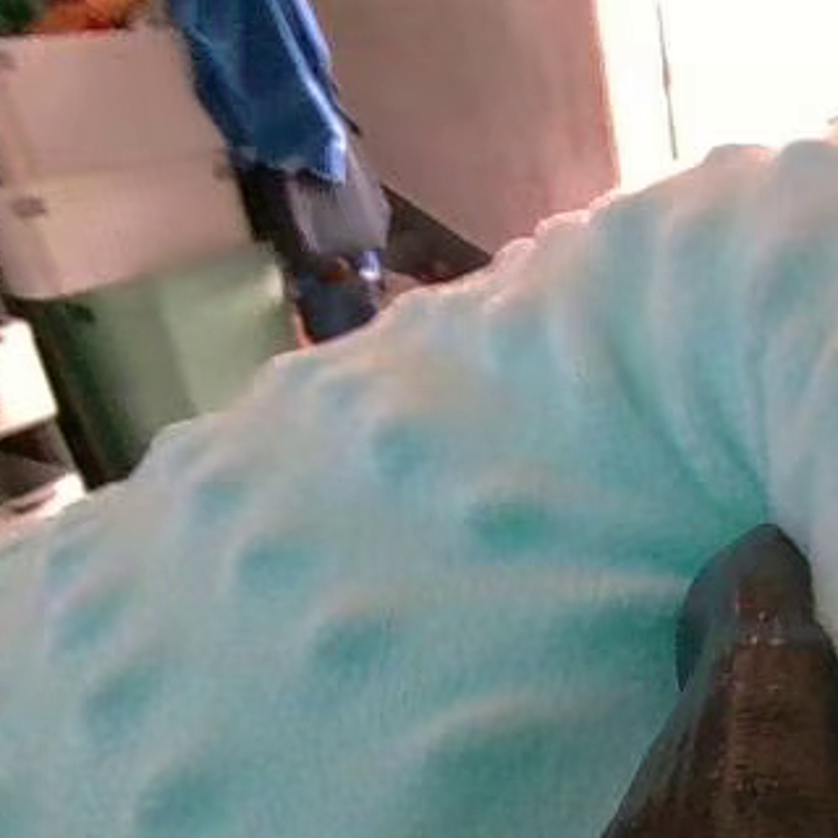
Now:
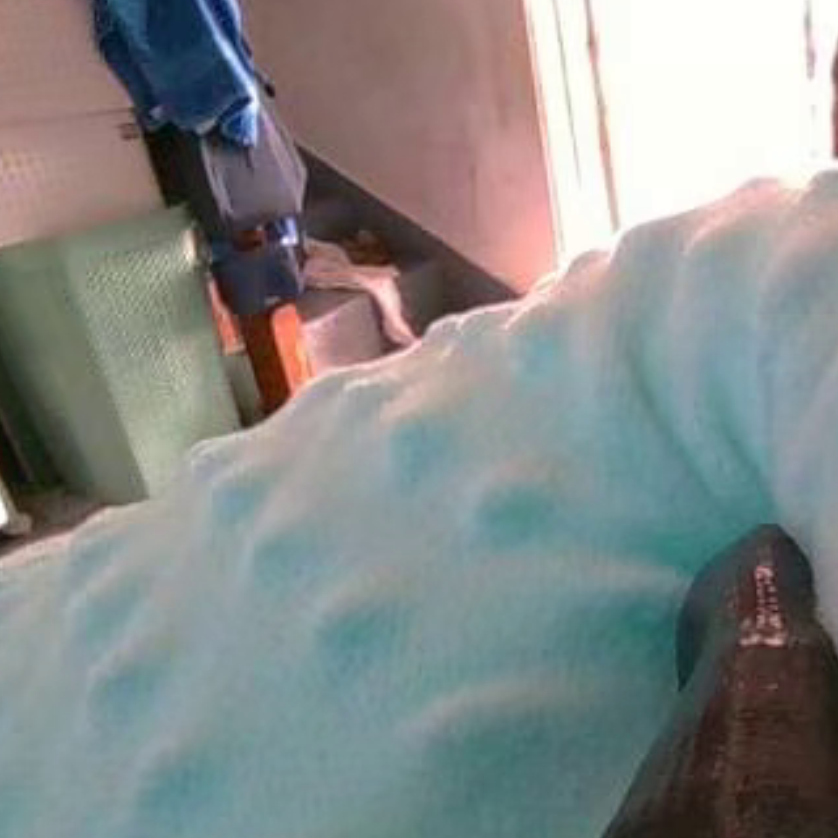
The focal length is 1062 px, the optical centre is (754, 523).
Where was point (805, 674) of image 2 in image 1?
on the gripper
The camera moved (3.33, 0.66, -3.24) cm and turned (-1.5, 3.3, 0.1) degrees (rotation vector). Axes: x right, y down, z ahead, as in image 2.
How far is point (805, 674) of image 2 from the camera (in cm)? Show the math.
In image 1: it moves with the camera, so can't triangulate
Depth by eye ≈ 7.0 cm
